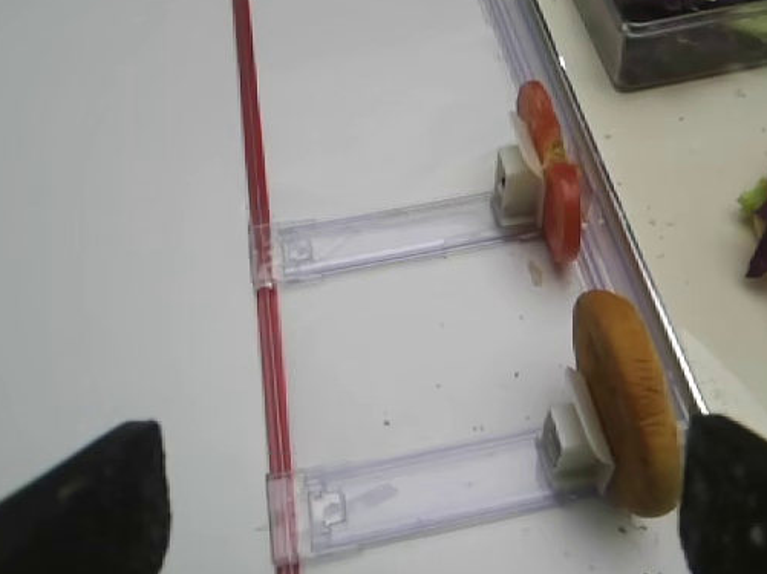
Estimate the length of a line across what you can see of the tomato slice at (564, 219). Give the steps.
Actual size ≈ 4.6 cm
Endpoints: (562, 262), (569, 163)
Size in the image = √((569 - 562)² + (262 - 163)²) = 99 px
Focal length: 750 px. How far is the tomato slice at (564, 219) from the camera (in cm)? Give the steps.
Depth = focal length · actual size / size in the image = 750 · 4.6 / 99 = 34.8 cm
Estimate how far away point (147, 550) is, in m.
0.12
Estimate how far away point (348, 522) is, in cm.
32.4
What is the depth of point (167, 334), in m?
0.38
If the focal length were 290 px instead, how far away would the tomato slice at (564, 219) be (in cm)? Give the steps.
Depth = focal length · actual size / size in the image = 290 · 4.6 / 99 = 13.5 cm
